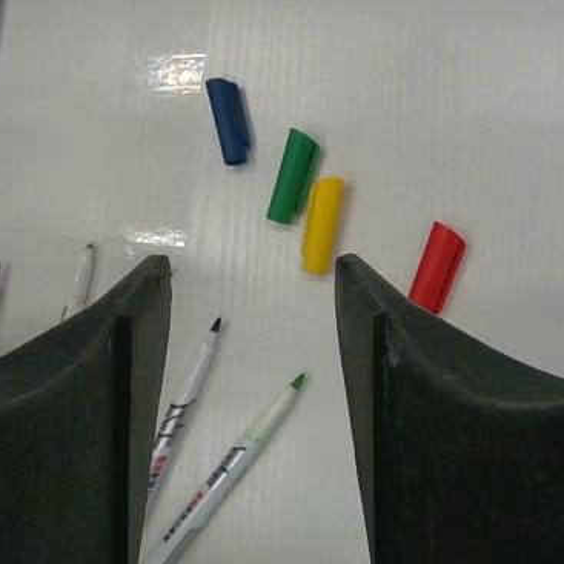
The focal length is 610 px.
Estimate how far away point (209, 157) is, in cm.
29.1
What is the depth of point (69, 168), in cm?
32.2
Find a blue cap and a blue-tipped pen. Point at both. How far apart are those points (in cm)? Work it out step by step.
Blue cap: at (229, 120), depth ≈ 27.9 cm
Blue-tipped pen: at (189, 403), depth ≈ 27.4 cm
Offset in the image plane ≈ 13.0 cm
Depth offset = 27.9 − 27.4 = 0.5 cm
Distance = √(offset in the image plane² + depth offset²) = √(13.0² + 0.5²) = 13.0 cm
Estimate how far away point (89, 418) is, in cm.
7.8
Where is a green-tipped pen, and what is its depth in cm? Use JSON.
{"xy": [238, 449], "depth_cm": 26.1}
